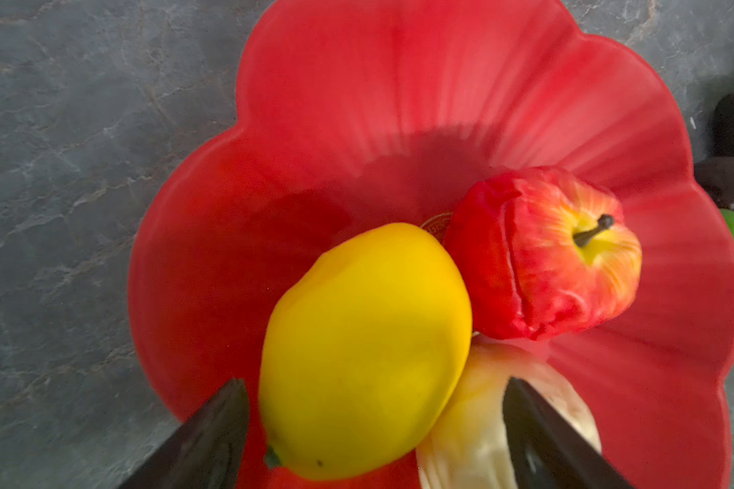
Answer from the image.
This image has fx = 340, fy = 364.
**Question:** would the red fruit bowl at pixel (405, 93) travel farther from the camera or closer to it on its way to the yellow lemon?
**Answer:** closer

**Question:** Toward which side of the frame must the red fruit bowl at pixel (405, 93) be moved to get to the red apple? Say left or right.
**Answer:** right

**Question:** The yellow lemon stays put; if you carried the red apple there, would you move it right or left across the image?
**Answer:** left

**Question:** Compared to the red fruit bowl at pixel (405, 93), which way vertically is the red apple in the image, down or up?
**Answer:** down

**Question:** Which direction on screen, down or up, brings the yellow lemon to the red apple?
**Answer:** up

